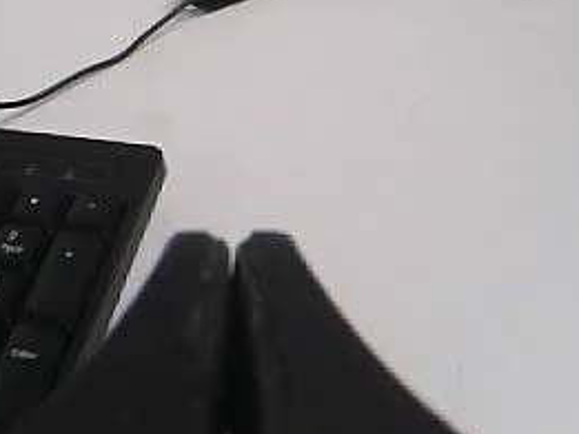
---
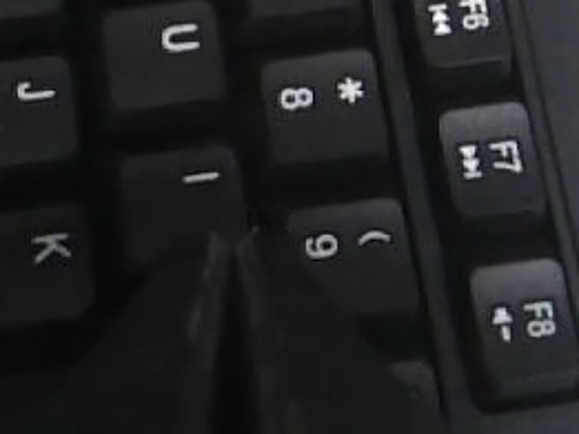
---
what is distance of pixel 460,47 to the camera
13.7 centimeters

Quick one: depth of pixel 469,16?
13.8 centimeters

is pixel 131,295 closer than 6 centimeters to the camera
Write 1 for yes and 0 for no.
0

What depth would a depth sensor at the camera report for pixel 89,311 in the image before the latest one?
32.9 centimeters

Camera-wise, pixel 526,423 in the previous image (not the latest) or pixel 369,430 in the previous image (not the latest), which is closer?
Pixel 369,430 in the previous image (not the latest)

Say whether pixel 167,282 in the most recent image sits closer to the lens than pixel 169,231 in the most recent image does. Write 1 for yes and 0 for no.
1

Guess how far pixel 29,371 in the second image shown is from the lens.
13.0 centimeters

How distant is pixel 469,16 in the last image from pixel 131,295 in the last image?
5.4 centimeters

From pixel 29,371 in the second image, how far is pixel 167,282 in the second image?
3.5 centimeters

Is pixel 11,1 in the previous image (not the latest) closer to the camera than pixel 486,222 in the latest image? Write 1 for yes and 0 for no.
0

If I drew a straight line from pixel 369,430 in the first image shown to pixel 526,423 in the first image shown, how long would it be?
25.9 centimeters

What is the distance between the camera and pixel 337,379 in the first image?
8.7 centimeters

